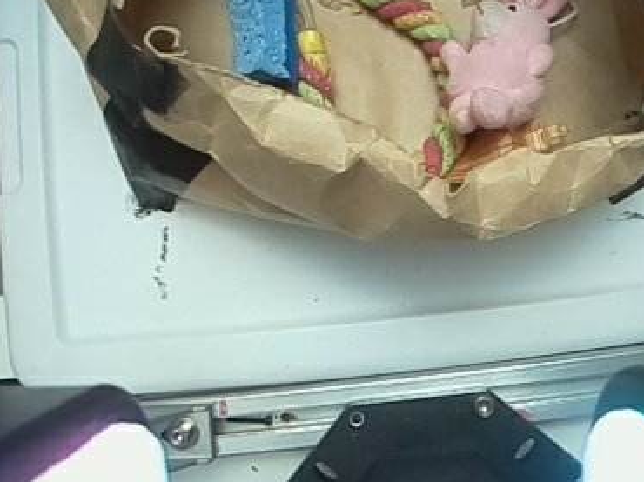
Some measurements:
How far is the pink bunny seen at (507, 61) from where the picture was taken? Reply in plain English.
About 9.5in from the camera.
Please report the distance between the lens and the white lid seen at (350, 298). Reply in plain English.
11.3in, roughly.
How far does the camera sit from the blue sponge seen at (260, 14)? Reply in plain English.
10.5in or so.
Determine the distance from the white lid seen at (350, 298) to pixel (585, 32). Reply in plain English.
My estimate is 7.1in.
